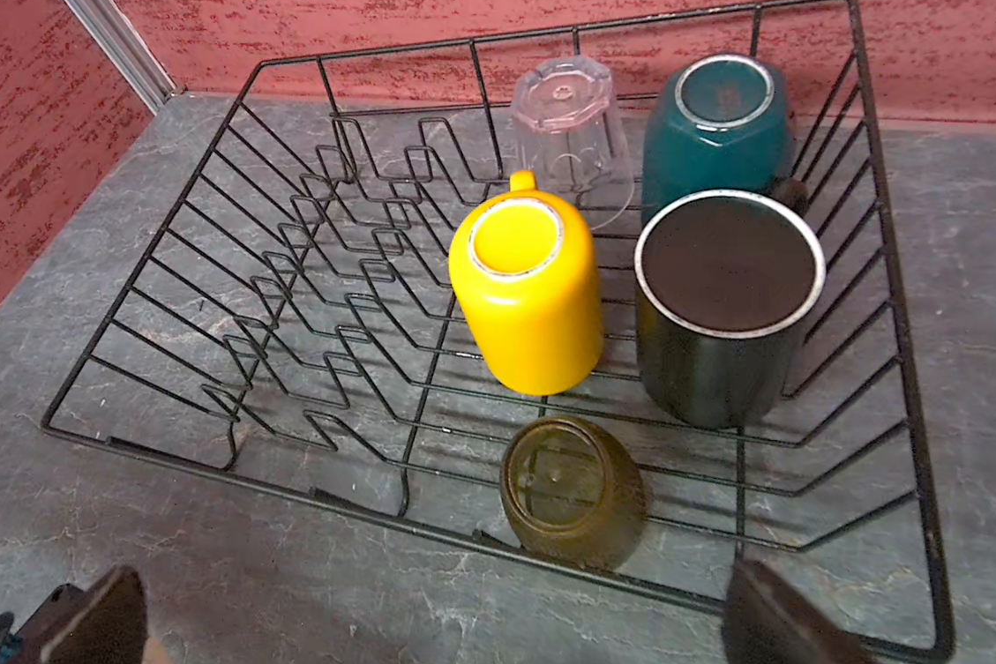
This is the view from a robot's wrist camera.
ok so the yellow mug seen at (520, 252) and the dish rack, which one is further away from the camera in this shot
The dish rack.
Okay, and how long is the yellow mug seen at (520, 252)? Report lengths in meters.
0.116 m.
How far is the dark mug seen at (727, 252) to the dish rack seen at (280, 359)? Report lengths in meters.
0.343 m.
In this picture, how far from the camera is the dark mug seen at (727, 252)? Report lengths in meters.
0.280 m.
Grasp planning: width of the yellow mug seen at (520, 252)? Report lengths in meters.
0.073 m.
